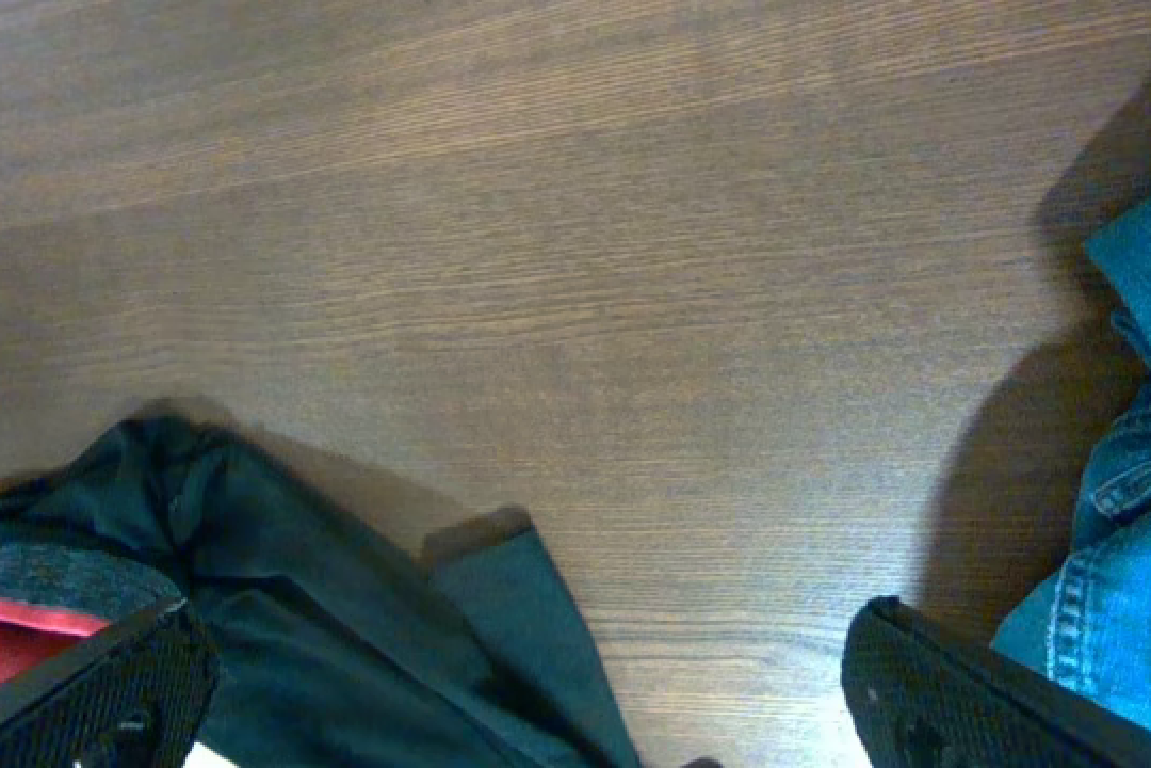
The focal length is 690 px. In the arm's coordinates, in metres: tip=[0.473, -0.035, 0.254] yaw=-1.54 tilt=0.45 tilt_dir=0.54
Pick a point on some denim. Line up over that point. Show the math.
Denim: pixel (1111, 626)
Where the gripper would land: (645, 431)
Gap right in the image ≈ 0.174 m
Gap up in the image ≈ -0.059 m
Image right, in the arm's axes = (cos(yaw), sin(yaw)) = (cos(-1.54), sin(-1.54)) = (0.031, -1.000)
Image up, in the arm's axes = (-sin(yaw), cos(yaw)) = (1.000, 0.031)
Move = gap right * image right + gap up * image up = 0.174 * (0.031, -1.000) + (-0.059) * (1.000, 0.031) = (-0.054, -0.176) m
Target = tip + move = (0.473, -0.035) + (-0.054, -0.176) = (0.419, -0.211) m
Distance to move = sqrt((-0.054)^2 + (-0.176)^2) = 0.184 m
Lined up before moving (within 0.02 m)? 0.184 >= 0.02, so no
